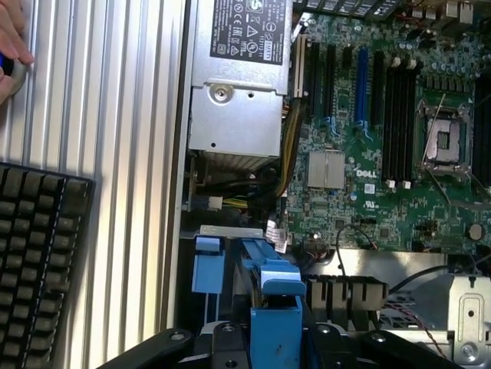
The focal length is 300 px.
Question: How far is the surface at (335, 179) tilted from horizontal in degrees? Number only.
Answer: 3

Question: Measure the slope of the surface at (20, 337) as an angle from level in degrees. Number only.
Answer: 1

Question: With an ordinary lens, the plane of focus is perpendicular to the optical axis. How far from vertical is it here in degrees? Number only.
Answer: 82

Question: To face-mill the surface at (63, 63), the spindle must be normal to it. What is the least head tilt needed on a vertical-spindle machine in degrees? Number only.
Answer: 0

